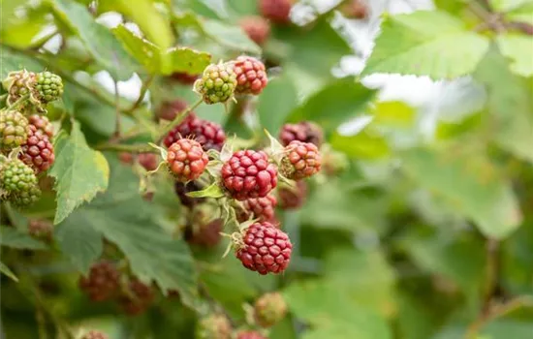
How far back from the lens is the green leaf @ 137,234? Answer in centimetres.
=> 46.6
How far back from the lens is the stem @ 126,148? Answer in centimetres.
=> 44.2
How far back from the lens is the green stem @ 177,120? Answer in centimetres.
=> 41.8
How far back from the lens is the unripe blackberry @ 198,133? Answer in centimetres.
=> 42.3
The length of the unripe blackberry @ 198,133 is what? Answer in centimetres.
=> 1.9
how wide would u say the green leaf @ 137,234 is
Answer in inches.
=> 2.0
